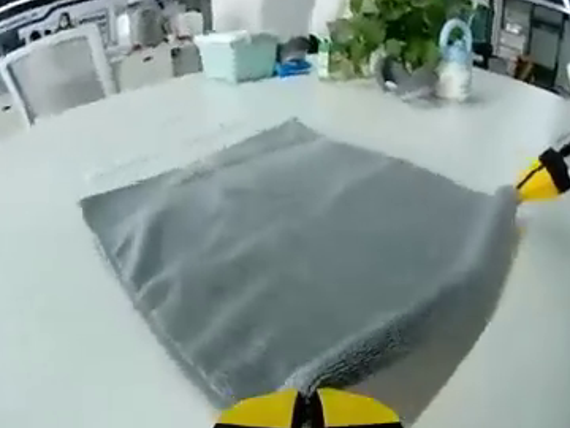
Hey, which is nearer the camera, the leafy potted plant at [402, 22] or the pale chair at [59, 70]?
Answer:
Between the leafy potted plant at [402, 22] and the pale chair at [59, 70], the lens is nearest to the leafy potted plant.
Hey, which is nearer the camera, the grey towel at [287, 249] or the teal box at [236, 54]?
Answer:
Between the grey towel at [287, 249] and the teal box at [236, 54], the lens is nearest to the grey towel.
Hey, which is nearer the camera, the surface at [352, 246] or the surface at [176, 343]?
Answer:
Between the surface at [352, 246] and the surface at [176, 343], the lens is nearest to the surface at [176, 343].
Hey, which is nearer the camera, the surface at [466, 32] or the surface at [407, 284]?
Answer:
Between the surface at [466, 32] and the surface at [407, 284], the lens is nearest to the surface at [407, 284].
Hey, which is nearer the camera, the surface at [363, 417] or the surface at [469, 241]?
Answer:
Between the surface at [363, 417] and the surface at [469, 241], the lens is nearest to the surface at [363, 417].
